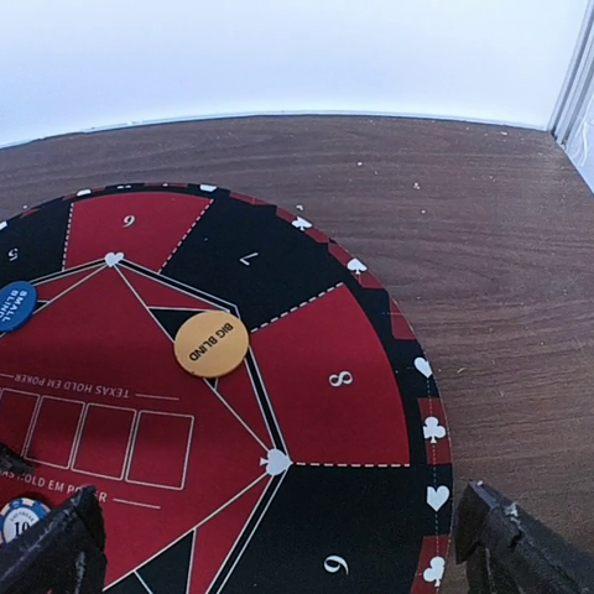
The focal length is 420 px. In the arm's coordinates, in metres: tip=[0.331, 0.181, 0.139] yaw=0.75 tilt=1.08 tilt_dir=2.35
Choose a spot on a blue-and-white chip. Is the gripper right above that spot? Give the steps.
Blue-and-white chip: at (11, 308)
Spot straight below the gripper: (297, 547)
Gap right in the picture ≈ -0.219 m
Gap up in the picture ≈ 0.156 m
Picture right, in the arm's axes = (cos(yaw), sin(yaw)) = (cos(0.75), sin(0.75)) = (0.732, 0.682)
Picture up, in the arm's axes = (-sin(yaw), cos(yaw)) = (-0.682, 0.732)
Move = gap right * picture right + gap up * picture up = -0.219 * (0.732, 0.682) + 0.156 * (-0.682, 0.732) = (-0.267, -0.035) m
New position = tip + move = (0.331, 0.181) + (-0.267, -0.035) = (0.064, 0.146) m
Length of the move = sqrt((-0.267)^2 + (-0.035)^2) = 0.269 m
Lined up (within 0.02 m)? 0.269 >= 0.02, so no
